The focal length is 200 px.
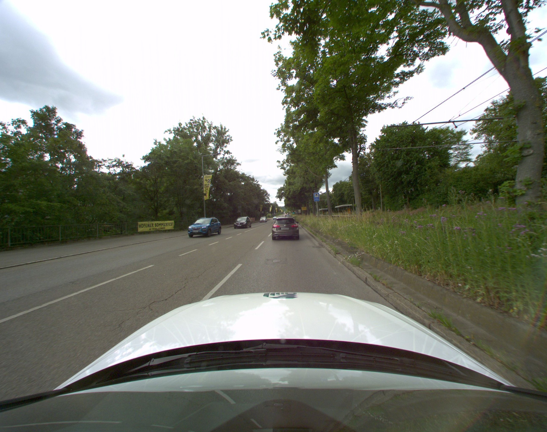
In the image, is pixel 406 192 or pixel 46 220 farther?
pixel 406 192

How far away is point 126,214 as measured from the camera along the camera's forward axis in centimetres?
2240

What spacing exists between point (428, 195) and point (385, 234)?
1000 inches

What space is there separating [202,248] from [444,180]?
26648 mm

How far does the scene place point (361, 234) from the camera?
6.80 meters

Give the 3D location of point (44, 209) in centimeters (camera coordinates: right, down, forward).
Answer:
(-1488, -30, 1310)

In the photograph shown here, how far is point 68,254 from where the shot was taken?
28.7 feet

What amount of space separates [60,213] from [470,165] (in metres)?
39.4

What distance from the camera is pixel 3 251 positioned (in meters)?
10.5

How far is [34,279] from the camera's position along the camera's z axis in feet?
17.2

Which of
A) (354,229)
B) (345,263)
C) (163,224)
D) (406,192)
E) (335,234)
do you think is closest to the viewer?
(345,263)

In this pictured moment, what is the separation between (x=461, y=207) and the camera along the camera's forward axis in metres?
3.75

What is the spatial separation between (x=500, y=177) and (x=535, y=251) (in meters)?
23.0

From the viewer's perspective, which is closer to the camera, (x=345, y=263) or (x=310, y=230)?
(x=345, y=263)

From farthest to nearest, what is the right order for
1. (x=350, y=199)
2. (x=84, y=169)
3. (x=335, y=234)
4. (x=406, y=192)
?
(x=350, y=199)
(x=406, y=192)
(x=84, y=169)
(x=335, y=234)

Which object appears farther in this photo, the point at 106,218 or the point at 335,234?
the point at 106,218

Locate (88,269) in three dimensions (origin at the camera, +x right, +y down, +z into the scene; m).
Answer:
(-5.70, 1.63, 6.18)

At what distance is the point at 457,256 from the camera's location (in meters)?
2.77

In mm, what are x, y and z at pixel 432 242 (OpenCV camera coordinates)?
(2720, 484, 3591)

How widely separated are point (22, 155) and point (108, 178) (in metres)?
8.11

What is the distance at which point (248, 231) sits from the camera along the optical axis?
20.5m

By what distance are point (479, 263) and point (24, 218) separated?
19467mm

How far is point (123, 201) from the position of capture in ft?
72.9
